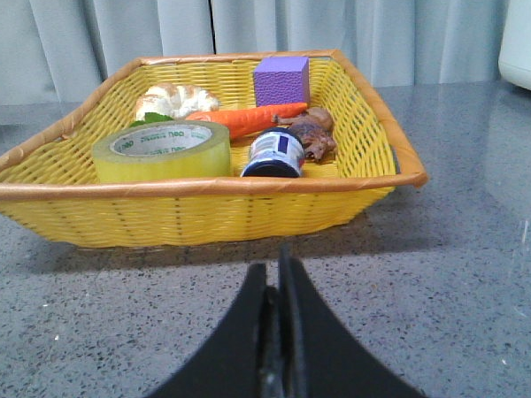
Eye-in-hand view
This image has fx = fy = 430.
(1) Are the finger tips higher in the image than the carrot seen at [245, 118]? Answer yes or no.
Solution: No.
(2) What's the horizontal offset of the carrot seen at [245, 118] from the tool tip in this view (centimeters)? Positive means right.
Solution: -3.0
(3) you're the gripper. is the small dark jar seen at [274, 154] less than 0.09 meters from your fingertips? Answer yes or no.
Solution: No.
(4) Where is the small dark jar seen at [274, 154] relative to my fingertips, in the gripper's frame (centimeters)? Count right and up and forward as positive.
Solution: (0.1, -2.8, 21.0)
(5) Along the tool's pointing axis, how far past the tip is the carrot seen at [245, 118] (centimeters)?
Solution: 36.3
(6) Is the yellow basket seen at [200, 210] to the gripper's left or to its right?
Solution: left
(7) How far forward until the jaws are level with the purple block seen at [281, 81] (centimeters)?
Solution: 41.8
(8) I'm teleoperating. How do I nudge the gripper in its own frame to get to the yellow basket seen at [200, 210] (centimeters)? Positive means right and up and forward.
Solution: (-4.6, -4.4, 14.8)
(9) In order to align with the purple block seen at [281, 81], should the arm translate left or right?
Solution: right
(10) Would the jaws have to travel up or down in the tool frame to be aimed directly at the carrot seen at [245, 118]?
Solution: down
